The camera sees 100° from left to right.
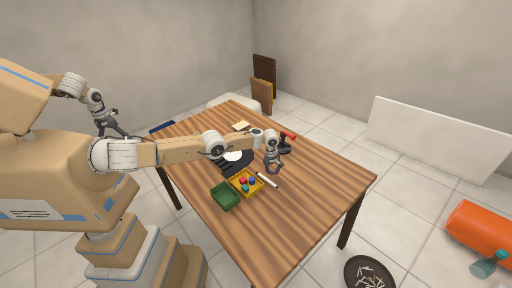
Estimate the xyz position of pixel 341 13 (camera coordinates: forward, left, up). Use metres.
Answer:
(2.454, -0.975, 1.488)

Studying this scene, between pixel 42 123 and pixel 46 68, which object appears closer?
pixel 46 68

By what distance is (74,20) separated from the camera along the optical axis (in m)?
2.187

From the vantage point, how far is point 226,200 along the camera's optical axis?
1047mm

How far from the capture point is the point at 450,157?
2006 millimetres

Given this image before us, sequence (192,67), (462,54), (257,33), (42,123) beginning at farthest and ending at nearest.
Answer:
(257,33), (192,67), (42,123), (462,54)

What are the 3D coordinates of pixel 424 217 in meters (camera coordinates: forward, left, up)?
(1.754, -1.373, -0.599)

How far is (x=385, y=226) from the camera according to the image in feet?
5.638

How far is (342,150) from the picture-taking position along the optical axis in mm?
2459

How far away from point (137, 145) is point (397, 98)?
2675mm

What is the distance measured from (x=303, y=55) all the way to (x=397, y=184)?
81.96 inches

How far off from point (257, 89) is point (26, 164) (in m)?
2.747

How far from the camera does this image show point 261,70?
3456mm

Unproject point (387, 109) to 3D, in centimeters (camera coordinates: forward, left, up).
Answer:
(224.2, -137.0, 35.9)

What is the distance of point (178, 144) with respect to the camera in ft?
2.422

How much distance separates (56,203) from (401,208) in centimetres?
221.4

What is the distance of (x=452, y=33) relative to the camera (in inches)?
72.73

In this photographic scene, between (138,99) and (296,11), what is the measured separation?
95.61 inches

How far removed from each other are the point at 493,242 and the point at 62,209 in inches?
88.75

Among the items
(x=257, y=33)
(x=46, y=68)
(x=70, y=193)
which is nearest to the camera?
(x=70, y=193)

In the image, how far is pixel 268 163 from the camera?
1018 millimetres

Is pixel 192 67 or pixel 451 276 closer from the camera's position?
pixel 451 276
